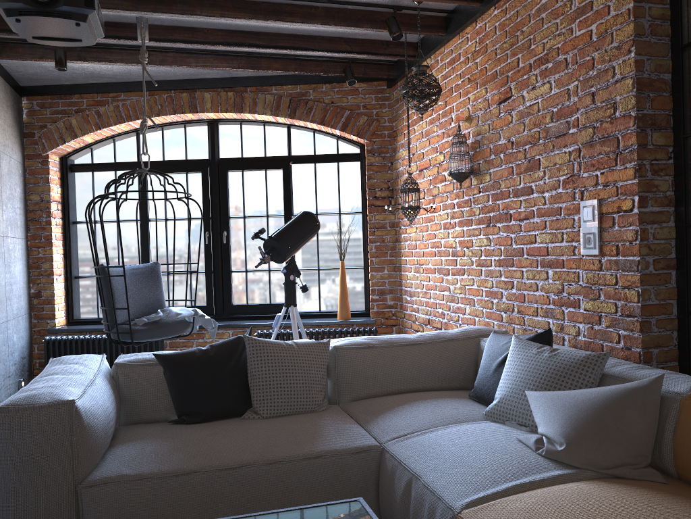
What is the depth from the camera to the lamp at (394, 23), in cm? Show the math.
Opposite edges: (390, 15), (397, 41)
Real size across the view ≈ 17.3 cm
Apparent size = √((397 - 390)² + (41 - 15)²) = 27 px
Focal length ≈ 600 px
Distance from the camera = focal length × real size / apparent size = 600 × 17.3 / 27 = 384.4 cm
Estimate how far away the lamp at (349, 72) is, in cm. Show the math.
Opposite edges: (349, 61), (349, 86)
Real size across the view ≈ 21.1 cm
Apparent size = 86 - 61 = 25 px
Distance from the camera = focal length × real size / apparent size = 600 × 21.1 / 25 = 506.4 cm
